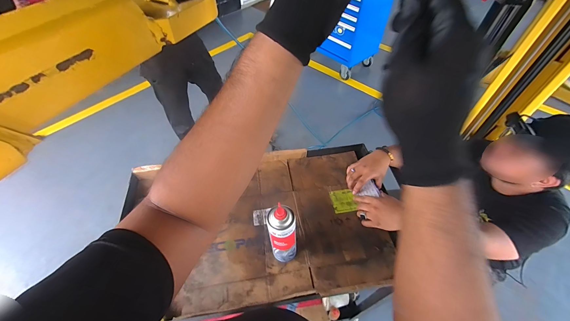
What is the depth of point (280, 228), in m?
0.597
